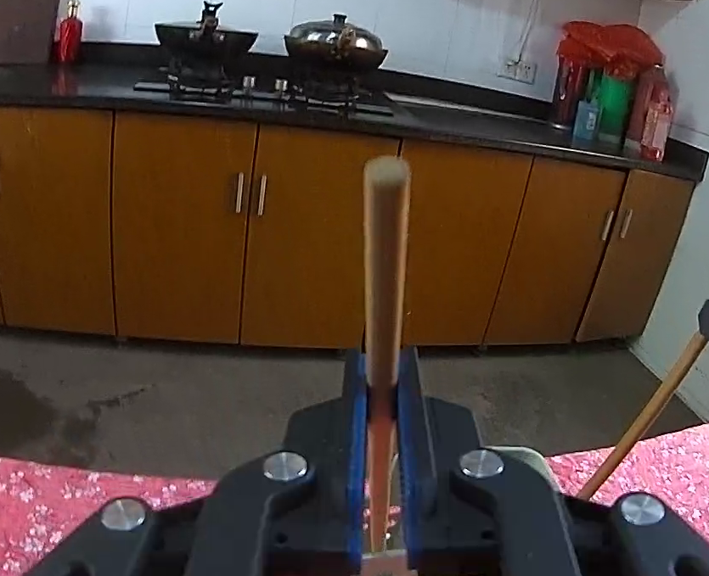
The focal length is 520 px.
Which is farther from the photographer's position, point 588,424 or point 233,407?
point 588,424

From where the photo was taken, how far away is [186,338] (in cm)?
152.1

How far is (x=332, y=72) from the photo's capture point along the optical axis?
1.447 meters

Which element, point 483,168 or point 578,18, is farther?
point 578,18

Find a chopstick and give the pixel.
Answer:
(385, 277)

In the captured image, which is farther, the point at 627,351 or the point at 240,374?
the point at 627,351

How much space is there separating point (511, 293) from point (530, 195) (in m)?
0.340

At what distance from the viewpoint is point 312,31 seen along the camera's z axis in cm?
138.0

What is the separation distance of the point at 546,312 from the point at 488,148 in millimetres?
661

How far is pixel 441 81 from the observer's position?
6.061 ft

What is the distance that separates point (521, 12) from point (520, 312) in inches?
46.28

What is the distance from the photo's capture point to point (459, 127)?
145.5cm

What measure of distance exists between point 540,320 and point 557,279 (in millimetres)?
164

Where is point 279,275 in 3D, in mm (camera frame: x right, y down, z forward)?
(-212, -35, 1475)

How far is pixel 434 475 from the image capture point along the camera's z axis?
0.077 metres

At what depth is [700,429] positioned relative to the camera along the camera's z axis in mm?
540

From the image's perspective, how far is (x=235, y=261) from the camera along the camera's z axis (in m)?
1.428

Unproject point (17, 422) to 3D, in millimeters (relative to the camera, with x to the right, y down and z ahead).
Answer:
(-890, 377, 1141)
